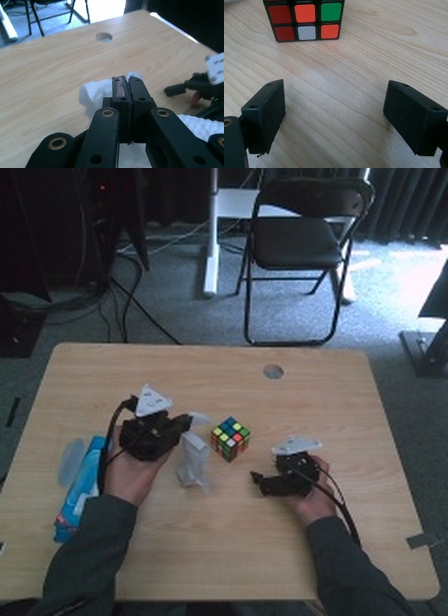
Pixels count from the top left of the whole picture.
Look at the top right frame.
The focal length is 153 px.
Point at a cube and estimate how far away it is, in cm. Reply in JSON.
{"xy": [304, 19], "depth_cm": 11.5}
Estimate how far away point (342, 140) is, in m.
0.094
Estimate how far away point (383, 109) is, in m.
0.103
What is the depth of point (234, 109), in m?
0.104
